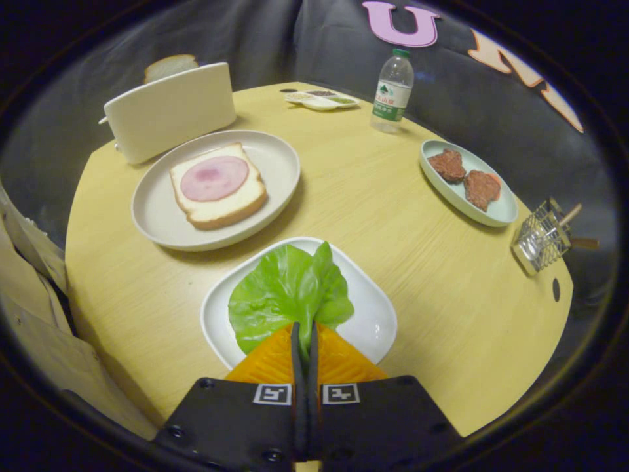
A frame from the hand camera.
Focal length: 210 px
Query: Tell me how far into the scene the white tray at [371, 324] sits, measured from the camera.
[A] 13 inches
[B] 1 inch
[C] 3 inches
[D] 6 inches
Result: [D] 6 inches
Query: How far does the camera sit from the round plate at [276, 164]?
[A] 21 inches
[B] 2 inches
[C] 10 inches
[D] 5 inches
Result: [C] 10 inches
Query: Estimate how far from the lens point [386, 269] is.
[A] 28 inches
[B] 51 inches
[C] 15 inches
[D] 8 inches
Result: [D] 8 inches
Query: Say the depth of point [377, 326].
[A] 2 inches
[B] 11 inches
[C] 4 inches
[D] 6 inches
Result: [D] 6 inches
